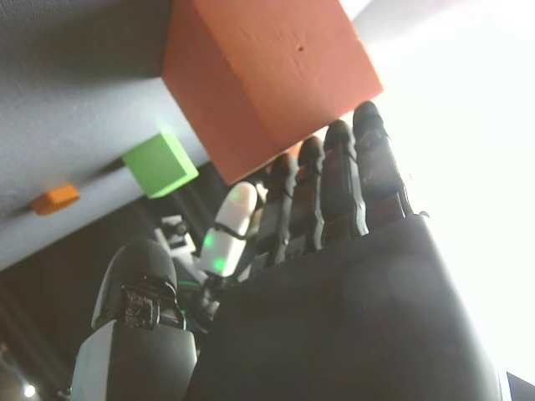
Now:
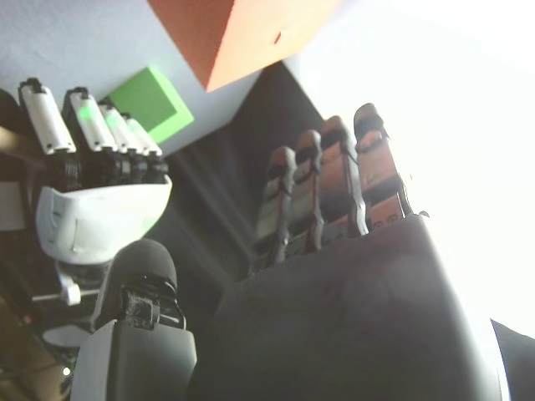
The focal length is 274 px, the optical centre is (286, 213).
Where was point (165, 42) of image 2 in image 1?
[178, 114]
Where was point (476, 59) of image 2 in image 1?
[448, 123]
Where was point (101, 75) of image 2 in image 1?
[118, 144]
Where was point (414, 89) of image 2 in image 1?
[393, 143]
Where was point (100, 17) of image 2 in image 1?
[130, 110]
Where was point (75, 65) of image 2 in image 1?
[99, 142]
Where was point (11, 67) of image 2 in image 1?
[45, 153]
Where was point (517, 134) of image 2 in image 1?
[483, 188]
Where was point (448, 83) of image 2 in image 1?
[423, 141]
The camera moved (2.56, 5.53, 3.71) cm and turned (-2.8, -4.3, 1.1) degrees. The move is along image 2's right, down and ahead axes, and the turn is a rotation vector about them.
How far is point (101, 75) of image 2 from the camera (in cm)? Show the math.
In image 1: (118, 144)
Lens distortion: small
Corrected for the turn = (118, 144) rotated by (2.8, 4.3, -1.1) degrees = (142, 136)
Shift in y = 136 - 75 = 61 px
Pixels from centre = 136 - 213 = -77 px
Depth = (focal length × move down - pixels from centre × move ahead) / shift = (274 × 5.53 - (-77) × 3.71) / 61 = (1515.22 - (-285.67)) / 61 = 1800.89 / 61 = 29.5 cm
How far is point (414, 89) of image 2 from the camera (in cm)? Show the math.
In image 1: (393, 143)
Lens distortion: small
Corrected for the turn = (393, 143) rotated by (2.8, 4.3, -1.1) degrees = (418, 124)
Shift in y = 124 - 89 = 35 px
Pixels from centre = 124 - 213 = -89 px
Depth = (focal length × move down - pixels from centre × move ahead) / shift = (274 × 5.53 - (-89) × 3.71) / 35 = (1515.22 - (-330.19)) / 35 = 1845.41 / 35 = 52.7 cm
